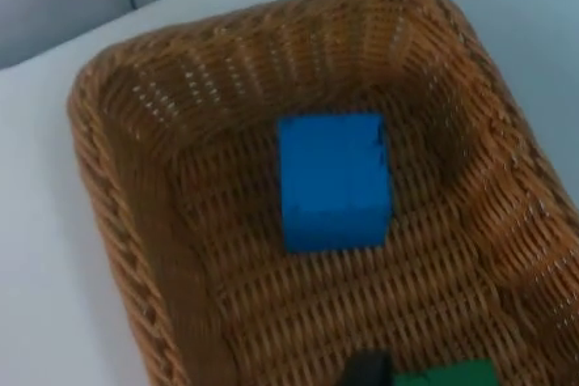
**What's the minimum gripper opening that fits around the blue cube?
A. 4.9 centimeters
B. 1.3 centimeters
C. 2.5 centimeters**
A.

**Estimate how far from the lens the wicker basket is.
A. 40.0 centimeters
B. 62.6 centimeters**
A.

